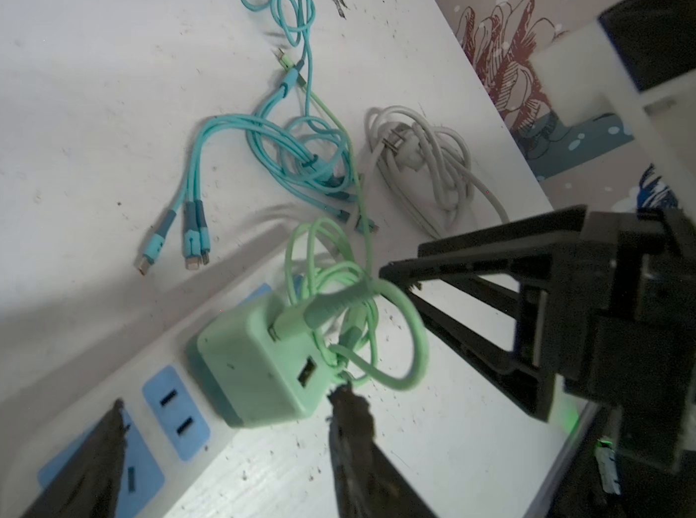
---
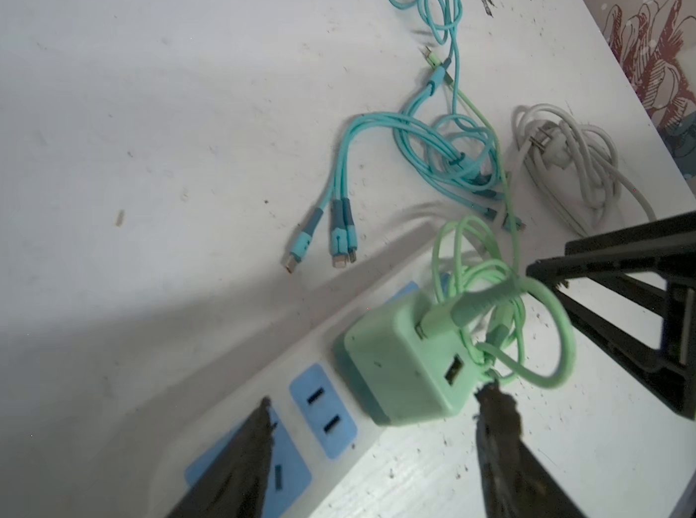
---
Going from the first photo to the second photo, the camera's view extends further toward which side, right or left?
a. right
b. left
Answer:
b.
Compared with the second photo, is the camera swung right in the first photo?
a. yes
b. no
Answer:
a.
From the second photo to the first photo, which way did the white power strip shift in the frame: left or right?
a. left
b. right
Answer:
a.
